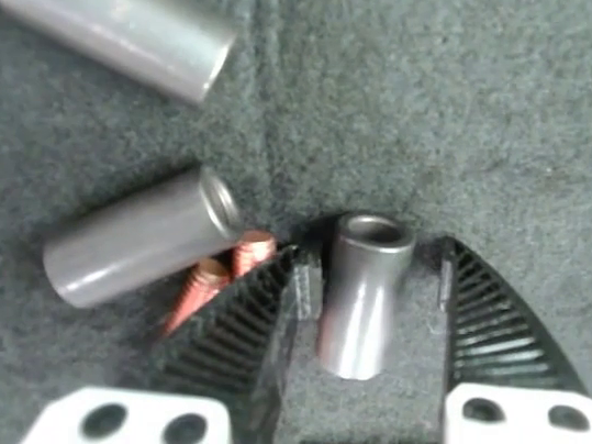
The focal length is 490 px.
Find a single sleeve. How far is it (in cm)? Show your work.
Position in the image: (360, 312)
Edge pixels: (339, 376), (381, 217)
Size in pixels = √((381 - 339)² + (376 - 217)²) = 164 px
Physical size ≈ 4.1 cm
Distance from the camera = focal length × physical size / size in pixels = 490 × 4.1 / 164 = 12.2 cm
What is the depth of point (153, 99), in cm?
10.3
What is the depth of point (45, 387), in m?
0.127
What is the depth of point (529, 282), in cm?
13.6
